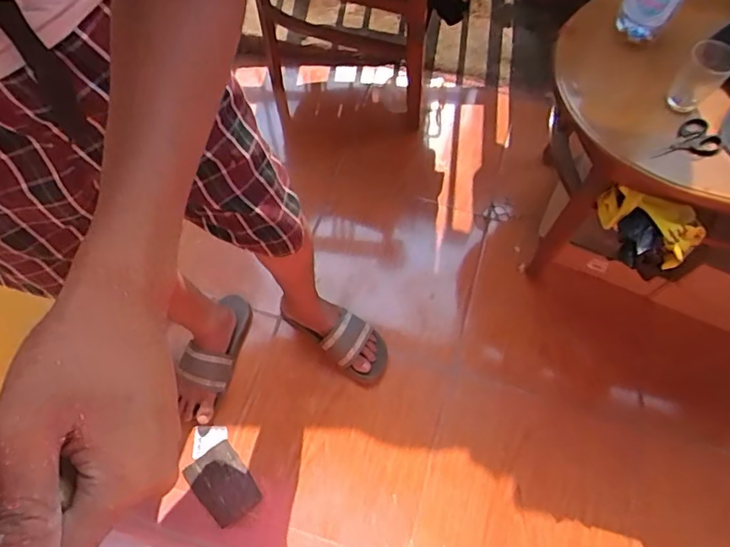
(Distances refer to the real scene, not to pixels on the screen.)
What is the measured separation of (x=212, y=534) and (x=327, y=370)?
0.403m

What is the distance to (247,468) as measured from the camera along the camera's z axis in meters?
1.125

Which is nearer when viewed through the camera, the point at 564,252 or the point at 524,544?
the point at 524,544

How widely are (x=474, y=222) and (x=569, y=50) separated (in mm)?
480

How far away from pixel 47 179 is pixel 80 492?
443 millimetres

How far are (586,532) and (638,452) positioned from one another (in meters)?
0.231

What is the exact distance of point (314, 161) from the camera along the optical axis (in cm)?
157.1

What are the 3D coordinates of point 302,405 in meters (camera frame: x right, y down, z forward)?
(-0.136, 0.290, 1.193)

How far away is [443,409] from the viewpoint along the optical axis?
1.188m

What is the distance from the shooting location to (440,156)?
1.494 meters

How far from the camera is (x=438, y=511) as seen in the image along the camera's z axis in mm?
1104

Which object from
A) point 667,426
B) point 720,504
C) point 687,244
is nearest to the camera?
point 687,244

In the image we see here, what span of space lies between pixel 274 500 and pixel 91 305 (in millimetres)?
978

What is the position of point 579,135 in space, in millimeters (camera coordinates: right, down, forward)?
(368, -238, 945)

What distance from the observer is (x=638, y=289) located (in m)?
1.288

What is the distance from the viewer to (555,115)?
107.5 centimetres

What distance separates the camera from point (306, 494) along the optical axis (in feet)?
3.597

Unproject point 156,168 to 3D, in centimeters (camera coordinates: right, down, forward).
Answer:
(-10.2, -5.1, 26.4)

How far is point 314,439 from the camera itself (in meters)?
1.149

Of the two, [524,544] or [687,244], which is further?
[524,544]

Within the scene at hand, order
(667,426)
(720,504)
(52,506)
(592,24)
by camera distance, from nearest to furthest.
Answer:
(52,506) < (592,24) < (720,504) < (667,426)

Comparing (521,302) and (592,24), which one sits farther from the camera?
(521,302)

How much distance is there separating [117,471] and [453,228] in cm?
126.3
